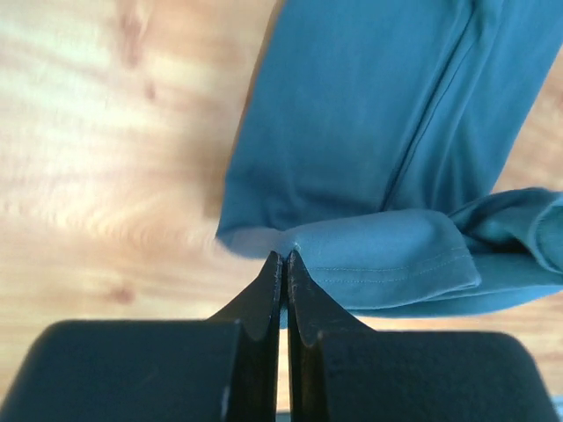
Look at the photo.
Prompt: Judging from the image, how far is point <527, 164> from point <237, 110>? (in m) Number only.
Response: 0.290

Prompt: Please give distance of point <387, 283> from point <451, 51>. (in m) Number only.
Response: 0.184

Prompt: What is the true 3D distance from point <417, 71> to point <159, 33>? (in m) Number only.
Response: 0.180

Prompt: Give the depth of point <434, 120> relative to the camera. (in m) Number only.
Response: 0.273

Prompt: Find the depth of point <159, 33>. (in m) Number only.
Response: 0.198

Prompt: Along the camera's optical axis, how much farther is point <451, 51> than point <387, 283>? (in m) Number only.
Response: 0.060

Prompt: How far off is point <417, 71> from whoever took this picture? (in m) Number only.
Response: 0.253

Prompt: How far from the camera would you say point <527, 164> is? (in m) Number only.
Response: 0.333

